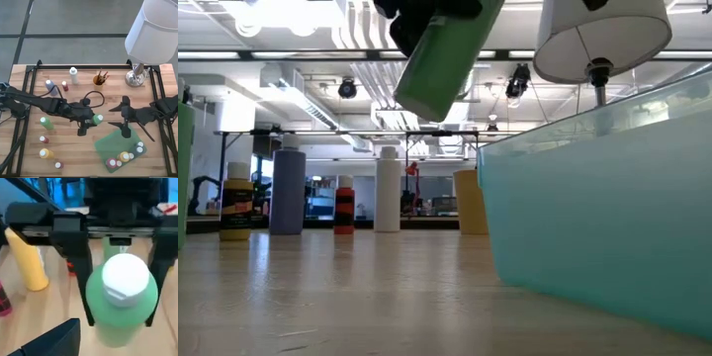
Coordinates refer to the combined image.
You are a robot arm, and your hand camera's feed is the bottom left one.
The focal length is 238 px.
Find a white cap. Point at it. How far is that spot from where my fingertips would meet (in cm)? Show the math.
Where the fingertips would meet: at (147, 329), depth ≈ 10.9 cm
White cap: at (126, 279), depth ≈ 13.3 cm
Forward = object depth - fingertip depth = 13.3 - 10.9 = 2.4 cm
Right of the fingertips ≈ -1.0 cm
Down from the fingertips ≈ -2.3 cm
Distance = √(forward² + right² + down²) = √(2.4² + (-1.0)² + (-2.3)²) = 3.5 cm
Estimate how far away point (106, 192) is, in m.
0.174
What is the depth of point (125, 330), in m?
0.161
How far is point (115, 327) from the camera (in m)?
0.155
